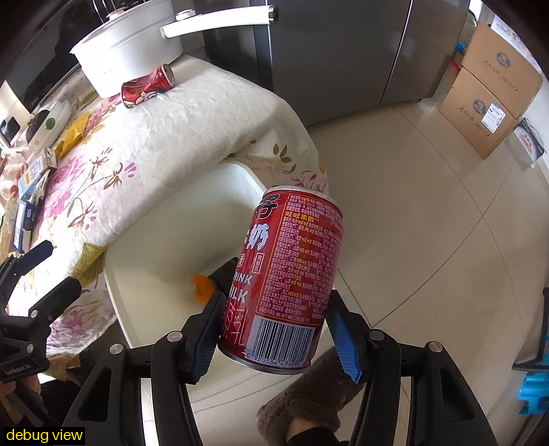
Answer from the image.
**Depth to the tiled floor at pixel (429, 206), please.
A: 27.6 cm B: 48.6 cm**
B

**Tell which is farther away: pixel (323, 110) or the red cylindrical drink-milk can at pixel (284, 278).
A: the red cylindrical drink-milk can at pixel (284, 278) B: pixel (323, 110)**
B

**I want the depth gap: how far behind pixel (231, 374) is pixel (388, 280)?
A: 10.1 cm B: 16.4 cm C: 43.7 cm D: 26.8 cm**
D

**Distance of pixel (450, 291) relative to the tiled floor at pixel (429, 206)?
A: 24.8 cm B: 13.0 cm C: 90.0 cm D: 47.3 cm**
A

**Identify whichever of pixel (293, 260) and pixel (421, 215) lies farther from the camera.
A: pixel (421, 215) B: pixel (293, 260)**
A

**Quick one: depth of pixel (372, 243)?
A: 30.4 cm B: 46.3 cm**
B

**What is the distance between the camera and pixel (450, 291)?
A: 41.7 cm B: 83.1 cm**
A

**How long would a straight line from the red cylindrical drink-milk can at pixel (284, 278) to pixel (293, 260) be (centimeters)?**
0.8 cm

